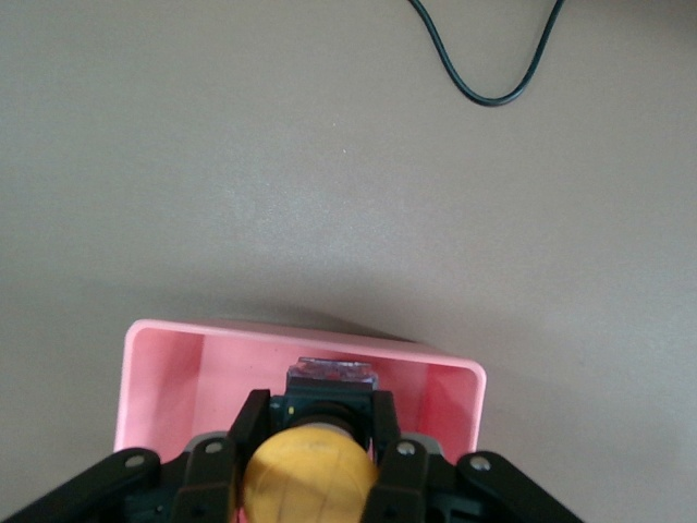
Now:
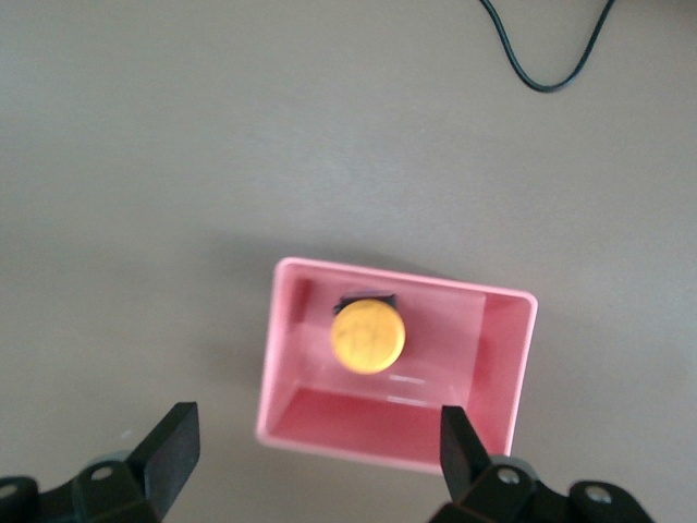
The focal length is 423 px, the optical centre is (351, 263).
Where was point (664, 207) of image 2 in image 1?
[637, 241]
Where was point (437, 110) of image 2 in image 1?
[361, 127]
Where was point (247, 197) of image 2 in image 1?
[126, 236]
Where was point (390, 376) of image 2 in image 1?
hidden
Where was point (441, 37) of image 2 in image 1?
[363, 41]
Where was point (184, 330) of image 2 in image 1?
[41, 410]
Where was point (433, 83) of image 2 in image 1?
[356, 95]
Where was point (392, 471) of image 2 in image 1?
out of view
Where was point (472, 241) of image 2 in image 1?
[409, 286]
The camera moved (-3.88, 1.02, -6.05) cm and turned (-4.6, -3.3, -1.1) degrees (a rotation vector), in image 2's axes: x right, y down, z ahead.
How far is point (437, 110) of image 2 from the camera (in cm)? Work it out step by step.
In image 1: (361, 127)
Lens distortion: small
Corrected for the turn = (361, 127) rotated by (4.6, 3.3, 1.1) degrees = (389, 88)
Disparity in x = 389 − 437 = -48 px
Pixels from centre = 389 − 351 = 38 px
Depth = (focal length × move right − pixels from centre × move ahead) ÷ disparity = (423 × (-3.88) − 38 × (-6.05)) ÷ (-48) = (-1641.24 − (-229.9)) ÷ (-48) = -1411.34 ÷ (-48) = 29.4 cm
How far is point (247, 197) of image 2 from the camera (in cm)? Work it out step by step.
In image 1: (126, 236)
Lens distortion: small
Corrected for the turn = (126, 236) rotated by (4.6, 3.3, 1.1) degrees = (155, 199)
Disparity in x = 155 − 247 = -92 px
Pixels from centre = 155 − 351 = -196 px
Depth = (focal length × move right − pixels from centre × move ahead) ÷ disparity = (423 × (-3.88) − (-196) × (-6.05)) ÷ (-92) = (-1641.24 − 1185.8) ÷ (-92) = -2827.04 ÷ (-92) = 30.7 cm
